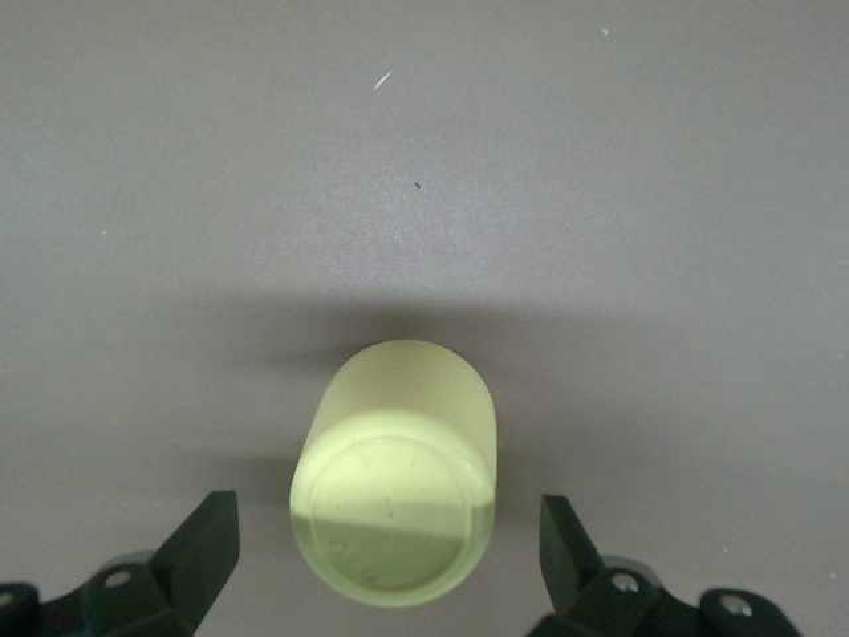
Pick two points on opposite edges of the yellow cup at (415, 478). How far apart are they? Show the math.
Real size ~ 5.5 cm
Endpoints: (305, 442), (495, 505)
Size in the image = sqrt((495 - 305)**2 + (505 - 442)**2) = 200 px
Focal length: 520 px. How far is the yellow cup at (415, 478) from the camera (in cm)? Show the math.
Depth = focal length * real size / size in the image = 520 * 5.5 / 200 = 14.3 cm
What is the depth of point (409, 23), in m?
0.205
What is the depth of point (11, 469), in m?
0.220
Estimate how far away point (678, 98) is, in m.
0.207
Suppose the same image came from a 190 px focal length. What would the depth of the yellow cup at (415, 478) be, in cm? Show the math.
Depth = focal length * real size / size in the image = 190 * 5.5 / 200 = 5.2 cm
